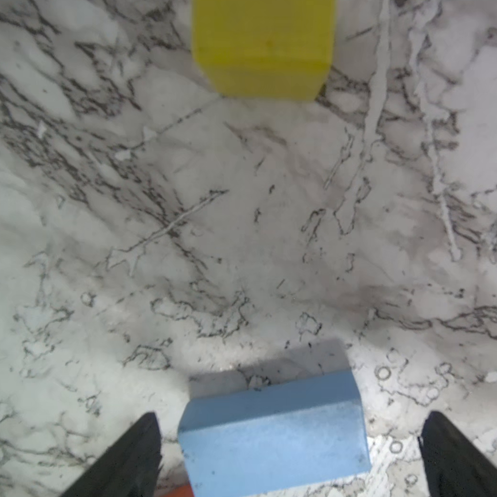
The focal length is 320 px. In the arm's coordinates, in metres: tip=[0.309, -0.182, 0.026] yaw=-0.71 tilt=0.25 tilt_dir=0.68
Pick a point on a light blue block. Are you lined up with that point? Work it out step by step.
Light blue block: at (271, 443)
Spot straight below the gripper: (284, 412)
Error right in the picture ≈ -0.004 m
Error up in the picture ≈ -0.010 m
Picture right, in the arm's axes = (cos(yaw), sin(yaw)) = (cos(-0.71), sin(-0.71)) = (0.758, -0.652)
Picture up, in the arm's axes = (-sin(yaw), cos(yaw)) = (0.652, 0.758)
Move = error right · picture right + error up · picture up = -0.004 · (0.758, -0.652) + (-0.010) · (0.652, 0.758) = (-0.010, -0.005) m
Target = tip + move = (0.309, -0.182) + (-0.010, -0.005) = (0.299, -0.187) m
Distance to move = √((-0.010)² + (-0.005)²) = 0.011 m
Lined up (within 0.02 m)? 0.011 < 0.02, so yes
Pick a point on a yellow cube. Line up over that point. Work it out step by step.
Yellow cube: at (264, 20)
Spot straight below the gripper: (284, 412)
Error right in the picture ≈ -0.005 m
Error up in the picture ≈ 0.099 m
Picture right, in the arm's axes = (cos(yaw), sin(yaw)) = (cos(-0.71), sin(-0.71)) = (0.758, -0.652)
Picture up, in the arm's axes = (-sin(yaw), cos(yaw)) = (0.652, 0.758)
Move = error right · picture right + error up · picture up = -0.005 · (0.758, -0.652) + 0.099 · (0.652, 0.758) = (0.061, 0.078) m
Target = tip + move = (0.309, -0.182) + (0.061, 0.078) = (0.370, -0.104) m
Distance to move = √(0.061² + 0.078²) = 0.099 m
Lined up before moving (within 0.02 m)? 0.099 ≥ 0.02, so no
